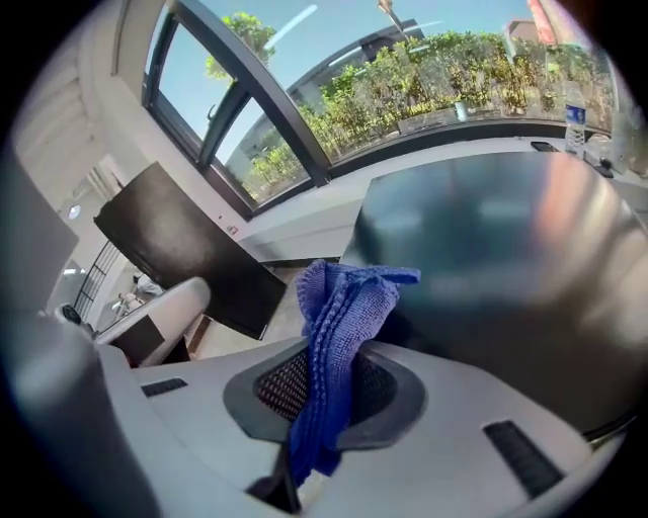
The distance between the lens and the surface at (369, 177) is 53.6 cm.
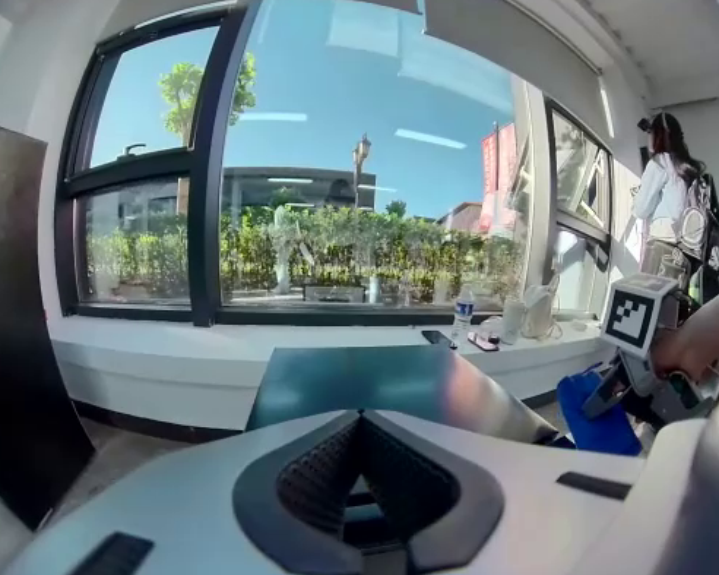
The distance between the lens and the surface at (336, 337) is 79.5 cm.
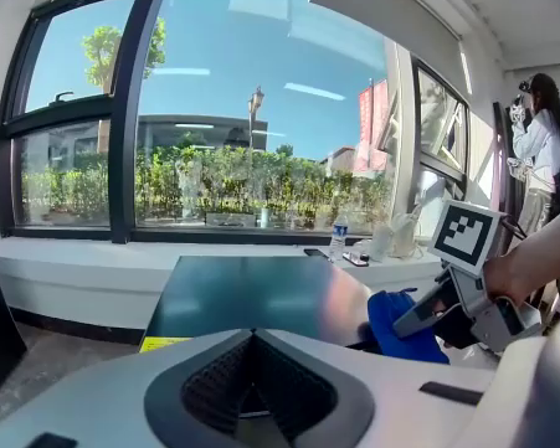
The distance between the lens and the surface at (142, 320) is 56.7 cm.
